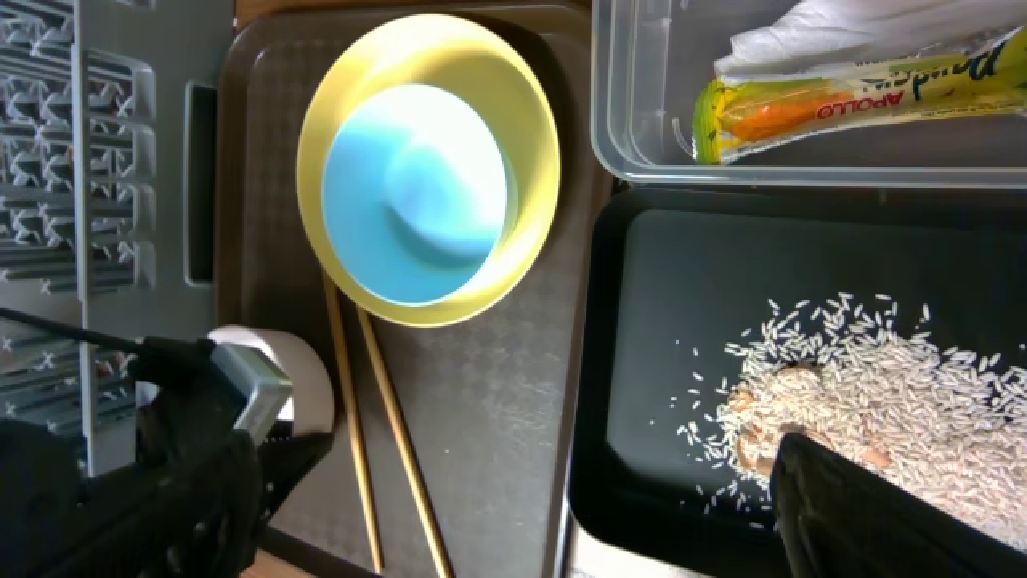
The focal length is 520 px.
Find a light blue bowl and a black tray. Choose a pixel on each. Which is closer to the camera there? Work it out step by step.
Light blue bowl: pixel (414, 191), depth ≈ 33.6 cm
Black tray: pixel (700, 254), depth ≈ 27.5 cm
Depths: 27.5 < 33.6
Closer: black tray
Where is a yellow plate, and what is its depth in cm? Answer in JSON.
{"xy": [429, 48], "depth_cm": 31.5}
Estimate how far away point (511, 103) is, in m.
0.30
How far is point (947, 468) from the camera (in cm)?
24.0
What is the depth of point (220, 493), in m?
0.08
